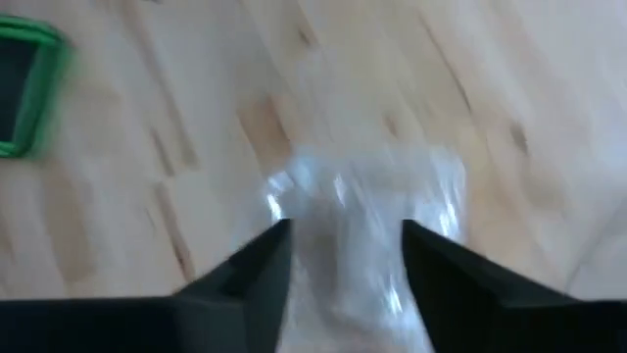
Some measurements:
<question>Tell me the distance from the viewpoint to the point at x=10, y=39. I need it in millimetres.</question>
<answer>271 millimetres</answer>
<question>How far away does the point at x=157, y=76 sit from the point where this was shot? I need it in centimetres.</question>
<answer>27 centimetres</answer>
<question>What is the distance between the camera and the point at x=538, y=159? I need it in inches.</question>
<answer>10 inches</answer>
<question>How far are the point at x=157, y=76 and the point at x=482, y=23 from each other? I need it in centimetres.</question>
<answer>29 centimetres</answer>
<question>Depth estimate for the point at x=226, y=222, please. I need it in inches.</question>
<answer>10 inches</answer>
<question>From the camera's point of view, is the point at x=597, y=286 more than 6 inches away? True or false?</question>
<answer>True</answer>
